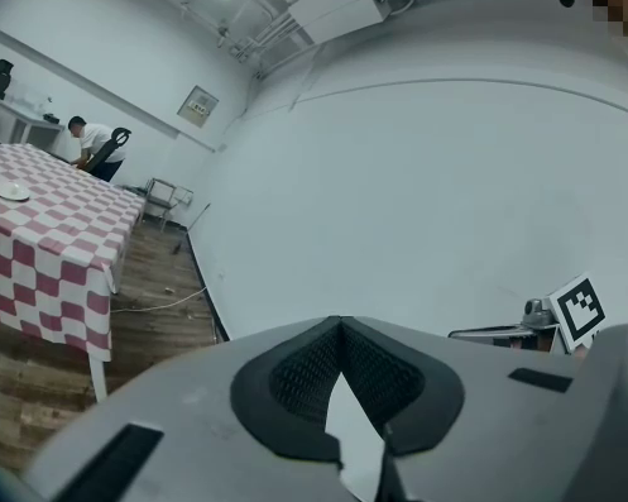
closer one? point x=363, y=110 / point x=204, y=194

Point x=363, y=110

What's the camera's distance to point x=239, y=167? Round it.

2.0 metres

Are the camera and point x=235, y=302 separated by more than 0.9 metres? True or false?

True

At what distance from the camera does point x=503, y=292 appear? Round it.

0.4 metres

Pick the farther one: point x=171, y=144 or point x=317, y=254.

Point x=171, y=144

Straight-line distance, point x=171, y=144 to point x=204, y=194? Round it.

1.0 metres

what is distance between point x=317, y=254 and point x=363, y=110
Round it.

1.0 metres

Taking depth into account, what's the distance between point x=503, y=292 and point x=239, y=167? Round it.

2.4 metres

